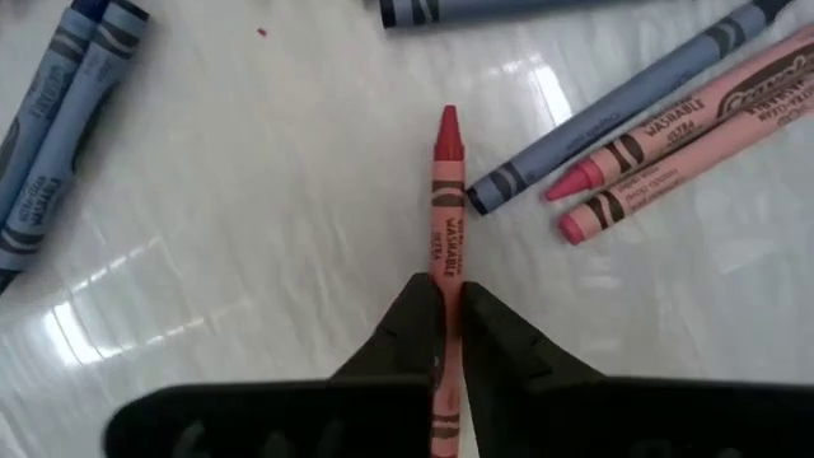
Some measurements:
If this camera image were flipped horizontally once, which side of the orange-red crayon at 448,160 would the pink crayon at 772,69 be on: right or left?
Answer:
Left.
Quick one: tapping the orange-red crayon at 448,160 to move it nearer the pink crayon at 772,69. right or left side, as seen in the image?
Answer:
Left.
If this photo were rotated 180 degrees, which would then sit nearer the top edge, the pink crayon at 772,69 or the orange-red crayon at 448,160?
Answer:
The orange-red crayon.
